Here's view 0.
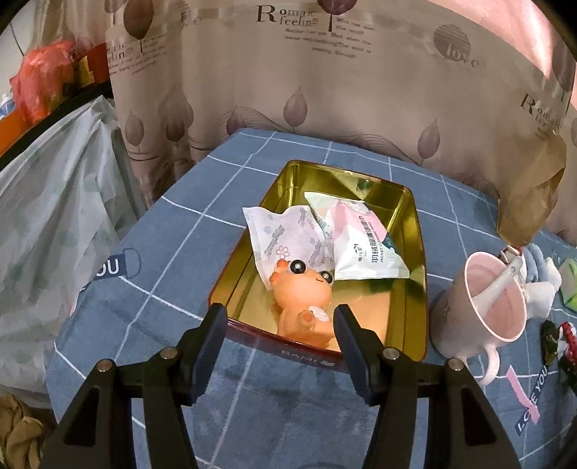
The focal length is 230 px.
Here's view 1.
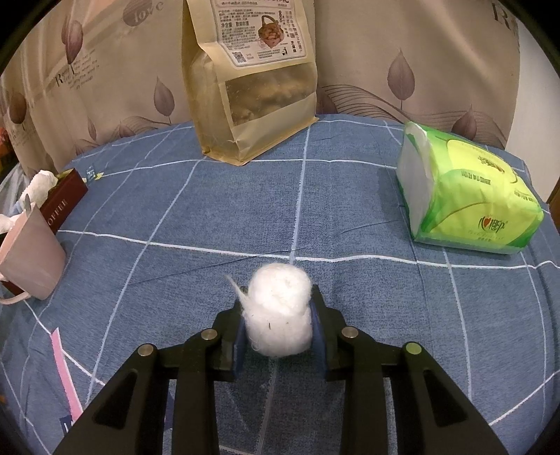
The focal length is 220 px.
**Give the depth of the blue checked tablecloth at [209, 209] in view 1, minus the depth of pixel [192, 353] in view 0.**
4.4 in

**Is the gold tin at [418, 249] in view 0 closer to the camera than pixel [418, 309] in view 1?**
no

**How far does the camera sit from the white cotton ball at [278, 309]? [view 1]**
approximately 3.6 in

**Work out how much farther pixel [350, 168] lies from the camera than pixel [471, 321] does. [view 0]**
approximately 10.3 in

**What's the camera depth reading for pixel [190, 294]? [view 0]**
approximately 8.6 in

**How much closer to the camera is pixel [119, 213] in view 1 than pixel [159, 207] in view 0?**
3.6 in

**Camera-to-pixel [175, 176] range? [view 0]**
approximately 25.7 in

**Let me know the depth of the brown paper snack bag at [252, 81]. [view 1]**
approximately 7.0 in

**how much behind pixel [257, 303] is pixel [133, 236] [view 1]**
approximately 3.0 in

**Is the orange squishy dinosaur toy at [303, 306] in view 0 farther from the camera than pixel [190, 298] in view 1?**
yes

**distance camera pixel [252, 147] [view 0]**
approximately 16.9 in

